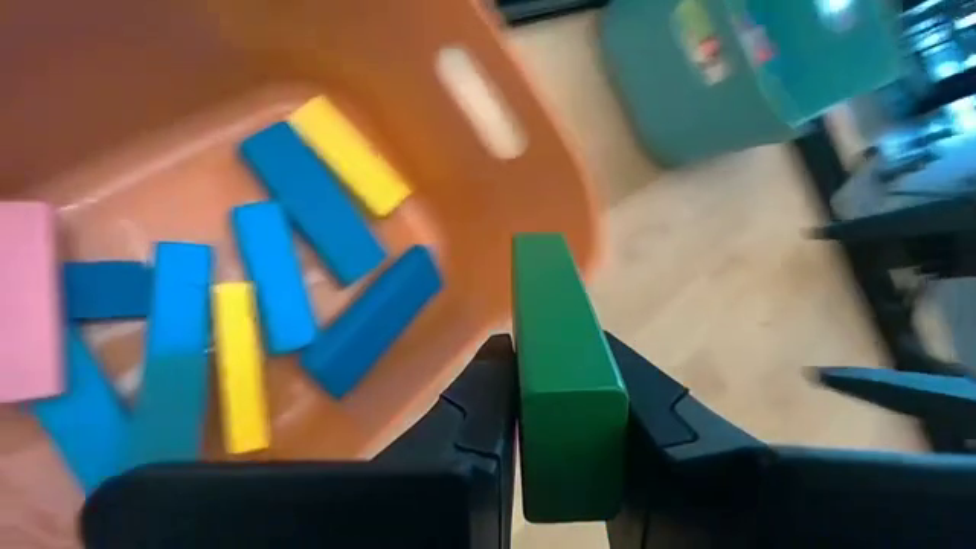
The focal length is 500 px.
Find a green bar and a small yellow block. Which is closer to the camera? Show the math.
Green bar: pixel (574, 394), depth ≈ 6.9 cm
Small yellow block: pixel (327, 130), depth ≈ 26.9 cm
Compare the depths: 6.9 < 26.9
Closer to the camera: green bar
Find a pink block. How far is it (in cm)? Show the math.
Location: (32, 322)
Edge pixels: (32, 203), (32, 398)
Apparent size = 398 - 203 = 195 px
Physical size ≈ 7.4 cm
Depth = focal length × physical size / apparent size = 500 × 7.4 / 195 = 19.0 cm
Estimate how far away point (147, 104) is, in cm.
21.0
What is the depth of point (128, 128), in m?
0.21
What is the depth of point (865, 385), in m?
0.16
